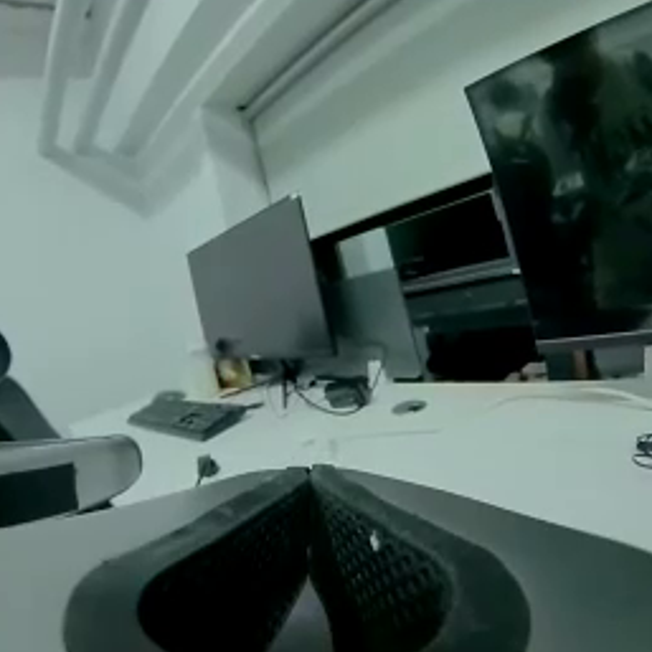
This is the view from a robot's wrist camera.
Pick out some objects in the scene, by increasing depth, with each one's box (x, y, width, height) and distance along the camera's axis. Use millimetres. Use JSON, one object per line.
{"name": "black power adapter", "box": [325, 378, 45, 33], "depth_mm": 741}
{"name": "black keyboard", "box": [129, 398, 120, 43], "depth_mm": 878}
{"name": "black computer monitor", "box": [188, 198, 147, 162], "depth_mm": 950}

